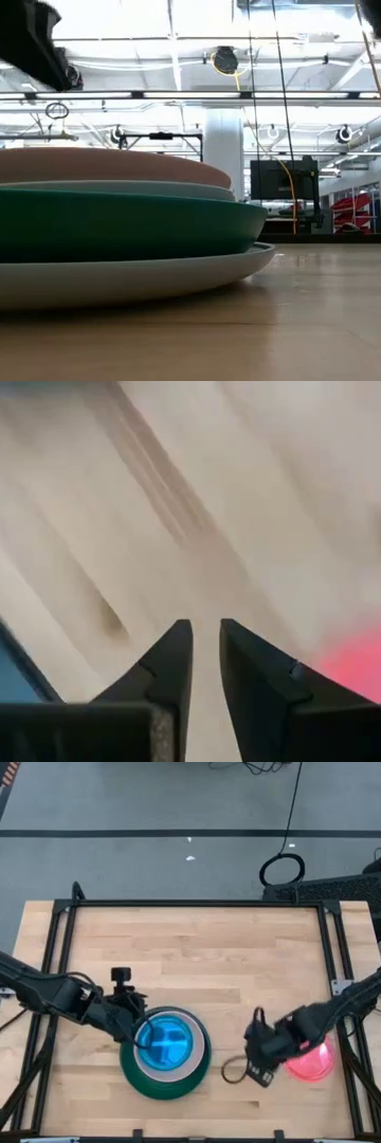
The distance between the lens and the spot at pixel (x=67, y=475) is 0.237 m.
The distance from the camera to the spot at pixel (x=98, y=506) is 0.239 m.
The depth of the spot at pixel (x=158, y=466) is 0.218 m.
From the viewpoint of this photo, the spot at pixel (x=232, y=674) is 0.089 m away.
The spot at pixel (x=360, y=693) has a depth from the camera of 0.220 m.
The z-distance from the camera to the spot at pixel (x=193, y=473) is 0.213 m.
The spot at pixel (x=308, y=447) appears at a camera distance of 0.194 m.
